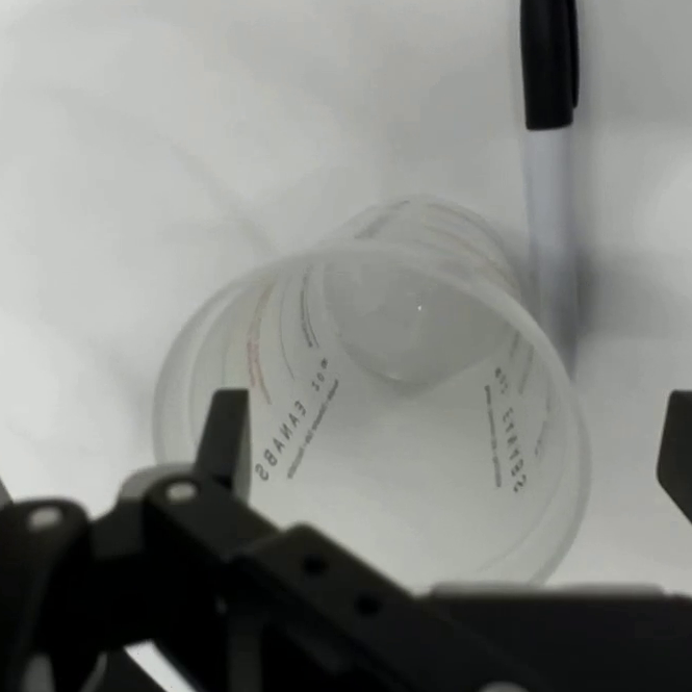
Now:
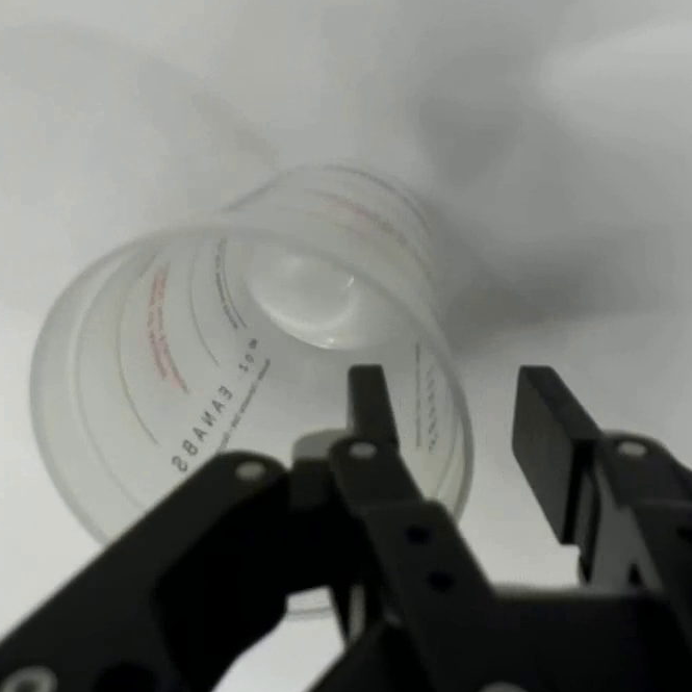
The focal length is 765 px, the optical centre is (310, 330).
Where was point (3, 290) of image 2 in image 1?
out of view
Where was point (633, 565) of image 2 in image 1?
on the gripper
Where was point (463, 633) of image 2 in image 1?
on the gripper
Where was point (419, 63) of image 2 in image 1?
out of view
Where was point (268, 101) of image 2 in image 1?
out of view
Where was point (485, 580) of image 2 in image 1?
on the gripper
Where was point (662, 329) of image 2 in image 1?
out of view
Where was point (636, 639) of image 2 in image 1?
on the gripper
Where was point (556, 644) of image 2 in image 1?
on the gripper
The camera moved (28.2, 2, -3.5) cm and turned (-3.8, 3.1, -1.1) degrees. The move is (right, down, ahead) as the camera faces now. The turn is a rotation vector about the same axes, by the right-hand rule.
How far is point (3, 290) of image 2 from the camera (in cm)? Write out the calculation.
In image 1: out of view, so can't triangulate
Depth by eye ≈ 28.8 cm
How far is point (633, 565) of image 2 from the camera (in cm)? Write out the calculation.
In image 1: it moves with the camera, so can't triangulate
Depth by eye ≈ 10.0 cm
